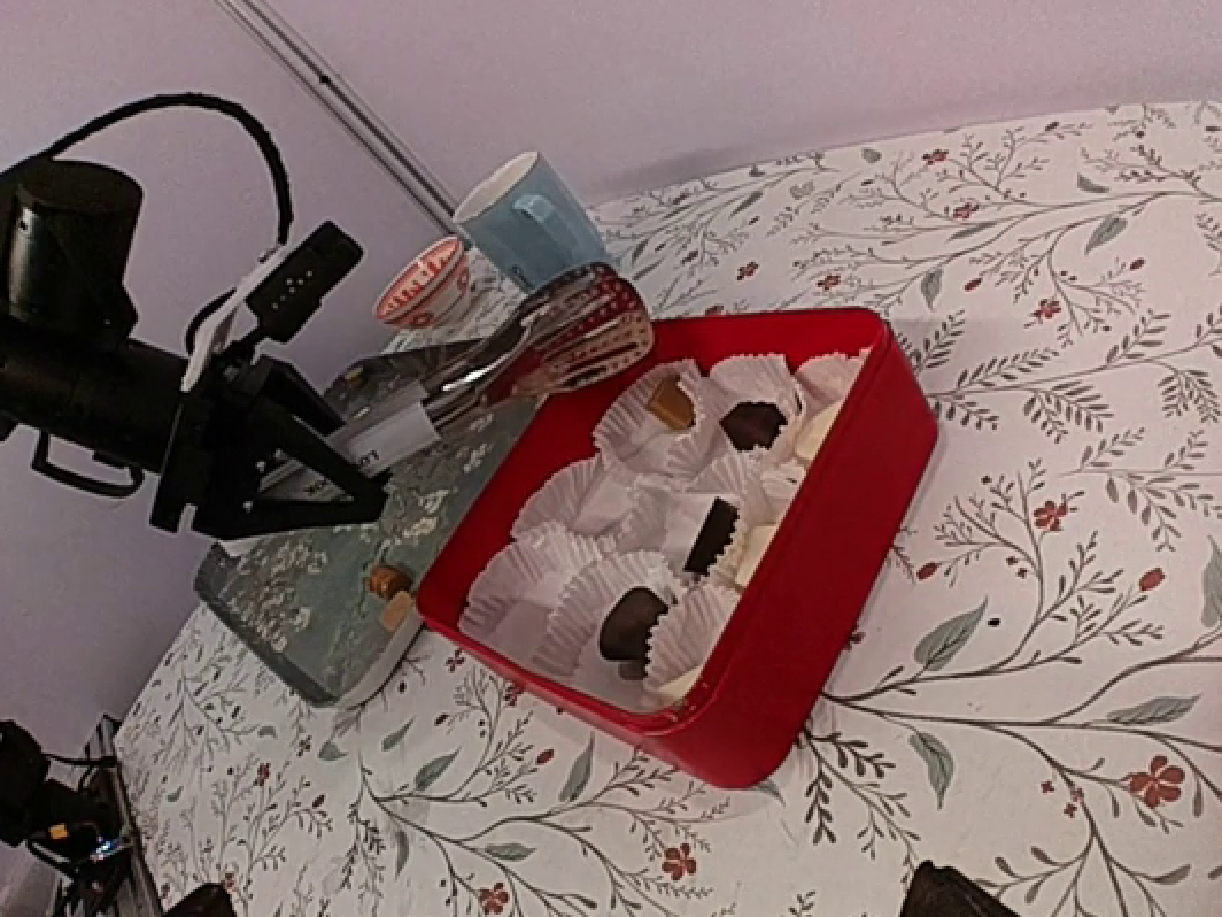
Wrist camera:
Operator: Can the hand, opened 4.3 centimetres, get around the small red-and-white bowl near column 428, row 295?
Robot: nope
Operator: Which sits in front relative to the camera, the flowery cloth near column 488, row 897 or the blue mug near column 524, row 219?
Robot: flowery cloth
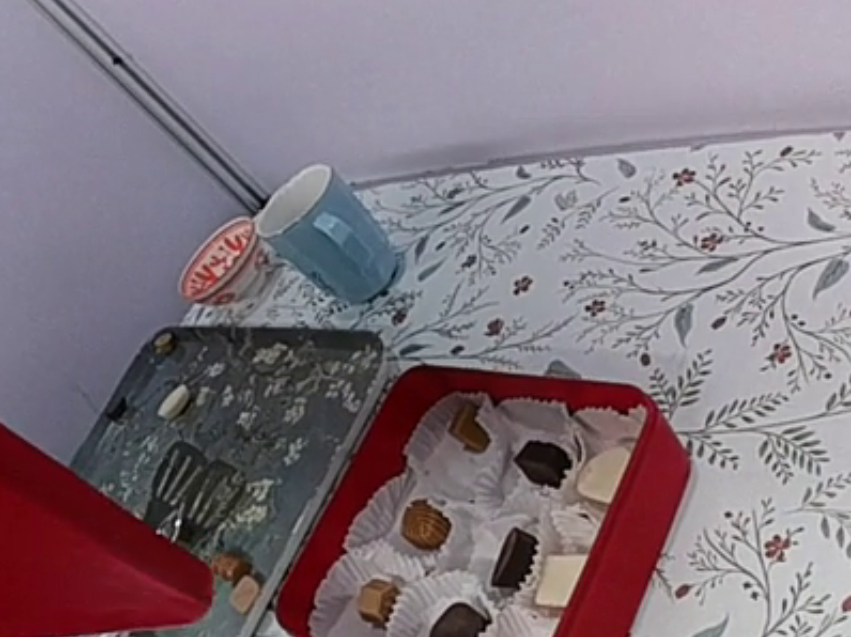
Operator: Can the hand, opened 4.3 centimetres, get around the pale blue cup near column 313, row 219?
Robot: nope
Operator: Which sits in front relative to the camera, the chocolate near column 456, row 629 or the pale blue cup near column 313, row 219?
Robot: chocolate
